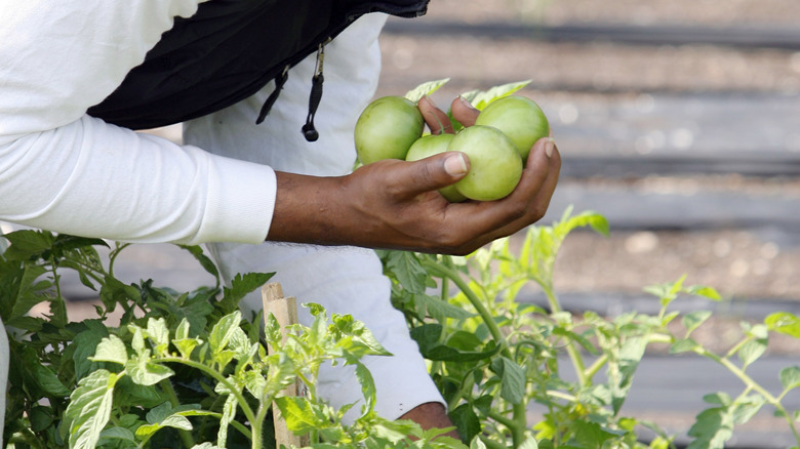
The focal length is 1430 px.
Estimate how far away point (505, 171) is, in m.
1.038
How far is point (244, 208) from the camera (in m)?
1.019
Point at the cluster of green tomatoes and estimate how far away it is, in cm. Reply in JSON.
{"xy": [476, 140], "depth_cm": 103.9}
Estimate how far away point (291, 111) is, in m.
1.260
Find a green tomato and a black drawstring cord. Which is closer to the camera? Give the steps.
Green tomato: at (487, 163), depth ~ 103.2 cm
Black drawstring cord: at (315, 96), depth ~ 118.5 cm
Compare the depths: 103.2 < 118.5
Closer: green tomato
